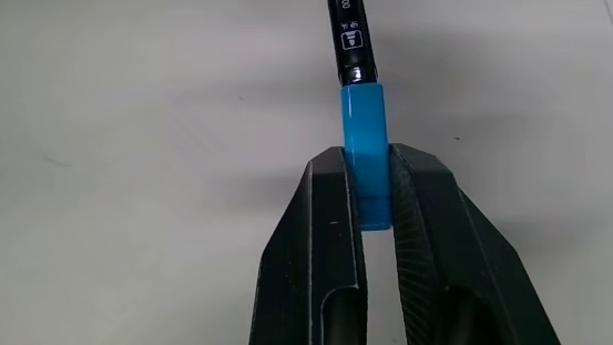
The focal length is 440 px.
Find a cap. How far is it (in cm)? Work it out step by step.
Position in the image: (364, 139)
Endpoints: (361, 85), (374, 229)
Apparent size = sqrt((374 - 361)^2 + (229 - 85)^2) = 145 px
Physical size ≈ 3.3 cm
Depth = focal length * physical size / apparent size = 440 * 3.3 / 145 = 10.0 cm
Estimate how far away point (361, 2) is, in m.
0.114
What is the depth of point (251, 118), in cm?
17.3
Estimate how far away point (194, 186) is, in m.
0.161
